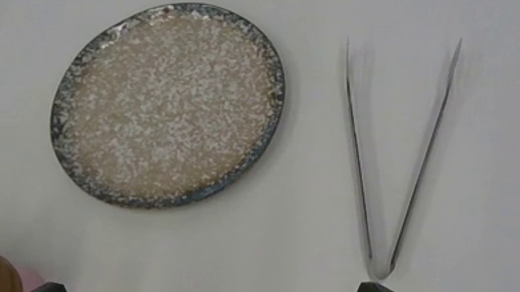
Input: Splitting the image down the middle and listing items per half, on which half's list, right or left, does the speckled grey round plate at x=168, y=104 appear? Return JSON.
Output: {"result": "left"}
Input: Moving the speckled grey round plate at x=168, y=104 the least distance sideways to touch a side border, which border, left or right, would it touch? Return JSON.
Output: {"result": "left"}
